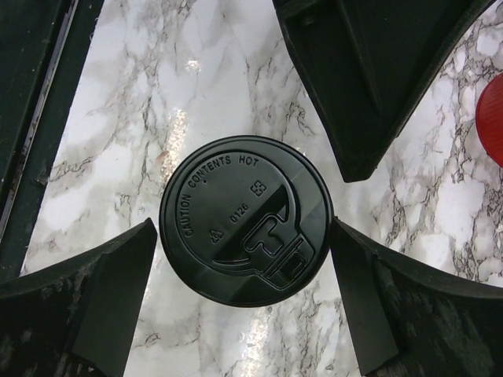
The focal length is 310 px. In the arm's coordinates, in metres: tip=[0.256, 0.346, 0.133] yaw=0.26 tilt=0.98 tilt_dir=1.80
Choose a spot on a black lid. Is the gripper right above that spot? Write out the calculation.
Black lid: at (247, 210)
Where the gripper would land: (241, 230)
Error right in the picture ≈ 0.004 m
Error up in the picture ≈ 0.010 m
Picture right, in the arm's axes = (cos(yaw), sin(yaw)) = (cos(0.26), sin(0.26)) = (0.966, 0.257)
Picture up, in the arm's axes = (-sin(yaw), cos(yaw)) = (-0.257, 0.966)
Move = error right × picture right + error up × picture up = 0.004 × (0.966, 0.257) + 0.010 × (-0.257, 0.966) = (0.001, 0.011) m
Goal = tip + move = (0.256, 0.346) + (0.001, 0.011) = (0.257, 0.357) m
Length of the move = √(0.001² + 0.011²) = 0.011 m
Lined up (within 0.02 m)? 0.011 < 0.02, so yes
